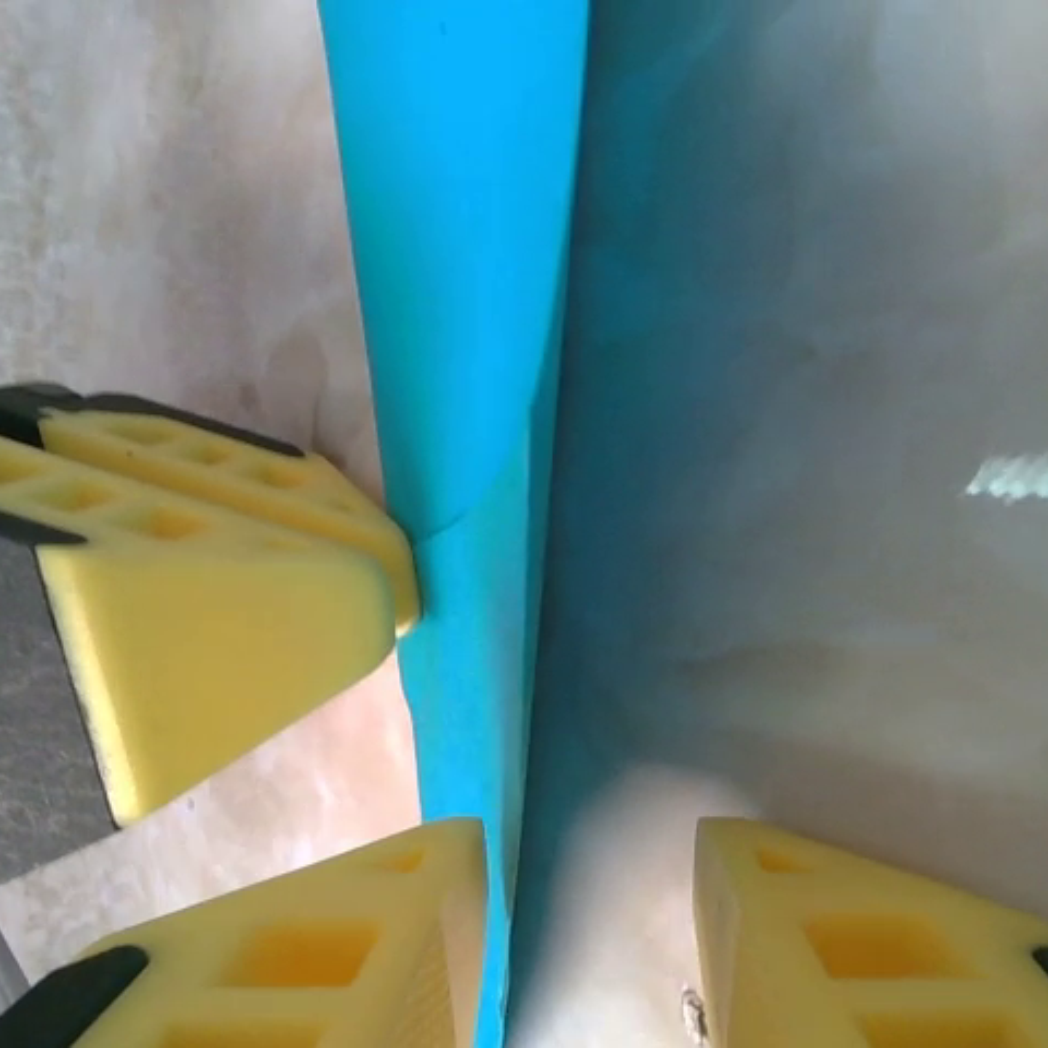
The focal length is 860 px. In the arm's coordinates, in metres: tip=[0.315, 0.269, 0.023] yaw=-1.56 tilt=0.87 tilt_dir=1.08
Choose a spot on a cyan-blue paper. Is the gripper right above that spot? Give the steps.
Cyan-blue paper: at (459, 92)
Spot straight below the gripper: (679, 820)
Error right in the picture: about -0.026 m
Error up in the picture: about 0.089 m
Picture right, in the arm's axes = (cos(yaw), sin(yaw)) = (cos(-1.56), sin(-1.56)) = (0.011, -1.000)
Picture up, in the arm's axes = (-sin(yaw), cos(yaw)) = (1.000, 0.011)
Move = error right * picture right + error up * picture up = -0.026 * (0.011, -1.000) + 0.089 * (1.000, 0.011) = (0.089, 0.027) m
New position = tip + move = (0.315, 0.269) + (0.089, 0.027) = (0.404, 0.296) m
Length of the move = sqrt(0.089^2 + 0.027^2) = 0.093 m
Lined up (within 0.02 m)? 0.093 >= 0.02, so no
